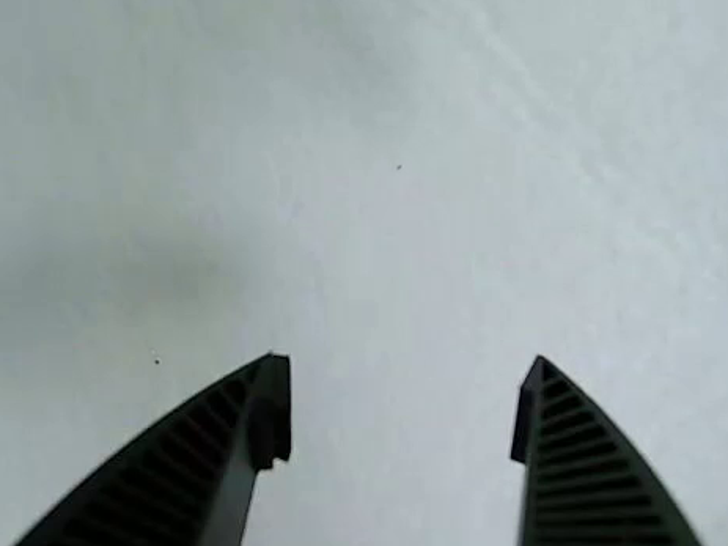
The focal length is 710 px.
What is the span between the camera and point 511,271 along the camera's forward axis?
0.187m

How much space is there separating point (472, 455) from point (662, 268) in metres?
0.069

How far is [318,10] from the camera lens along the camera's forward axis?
0.581 ft

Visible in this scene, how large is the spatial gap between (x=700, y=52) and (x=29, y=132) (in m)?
0.170

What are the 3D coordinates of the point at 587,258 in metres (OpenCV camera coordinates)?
(0.057, -0.004, 0.187)

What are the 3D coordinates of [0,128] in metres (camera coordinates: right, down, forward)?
(-0.095, -0.038, 0.181)

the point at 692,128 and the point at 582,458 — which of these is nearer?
the point at 582,458

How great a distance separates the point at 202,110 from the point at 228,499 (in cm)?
11.0

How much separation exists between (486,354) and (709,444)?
0.063 metres

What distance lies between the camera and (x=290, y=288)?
0.616 ft

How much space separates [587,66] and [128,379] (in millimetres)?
144

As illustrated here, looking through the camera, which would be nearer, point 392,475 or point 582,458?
point 582,458

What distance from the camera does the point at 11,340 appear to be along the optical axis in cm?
19.0

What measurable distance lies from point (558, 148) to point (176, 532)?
13.5 centimetres

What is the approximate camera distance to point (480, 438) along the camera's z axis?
19.4cm

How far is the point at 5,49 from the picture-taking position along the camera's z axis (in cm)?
17.8

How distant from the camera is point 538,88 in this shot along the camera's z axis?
18.0 cm

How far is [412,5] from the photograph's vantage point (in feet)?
0.581

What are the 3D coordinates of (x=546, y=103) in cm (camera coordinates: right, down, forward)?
(4.5, -4.2, 18.1)

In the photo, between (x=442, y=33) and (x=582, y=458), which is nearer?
(x=582, y=458)

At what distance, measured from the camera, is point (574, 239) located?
0.610ft
